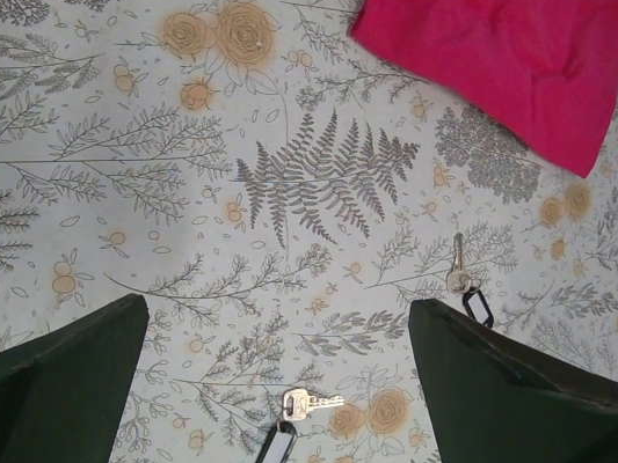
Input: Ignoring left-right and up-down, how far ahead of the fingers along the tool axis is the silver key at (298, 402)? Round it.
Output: 0.05 meters
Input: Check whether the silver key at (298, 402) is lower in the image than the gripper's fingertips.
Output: yes
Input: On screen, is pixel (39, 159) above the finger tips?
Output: yes
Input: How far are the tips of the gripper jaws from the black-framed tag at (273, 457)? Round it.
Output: 0.23 meters
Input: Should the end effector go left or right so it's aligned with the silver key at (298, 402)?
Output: right
